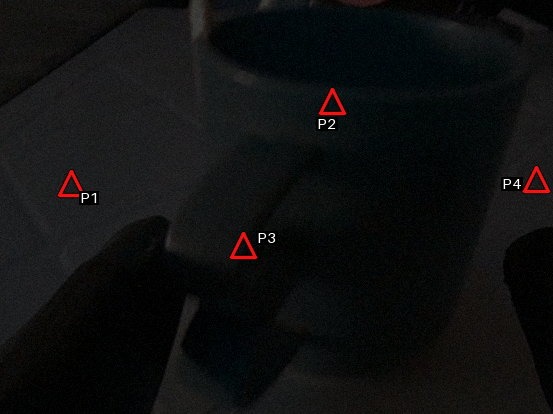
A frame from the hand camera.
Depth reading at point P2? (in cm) 8.4
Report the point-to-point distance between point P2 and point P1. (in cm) 19.8
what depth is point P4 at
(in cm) 24.2
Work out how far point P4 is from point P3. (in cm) 21.8
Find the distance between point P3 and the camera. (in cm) 7.1
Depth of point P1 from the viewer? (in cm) 24.9
